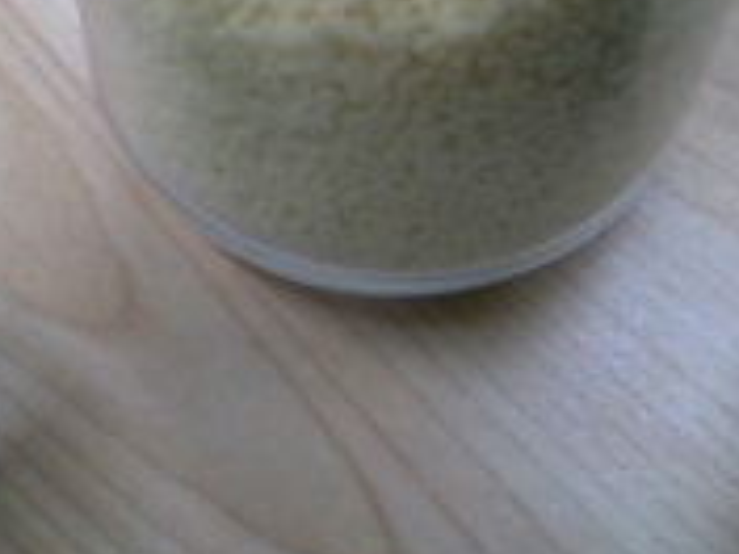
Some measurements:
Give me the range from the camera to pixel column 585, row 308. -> 5.8 in
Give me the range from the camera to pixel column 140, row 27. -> 3.9 in
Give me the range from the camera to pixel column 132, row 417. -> 5.3 in
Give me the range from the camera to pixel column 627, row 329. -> 5.8 in
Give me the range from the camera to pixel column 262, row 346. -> 5.6 in
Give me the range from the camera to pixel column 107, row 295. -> 5.6 in
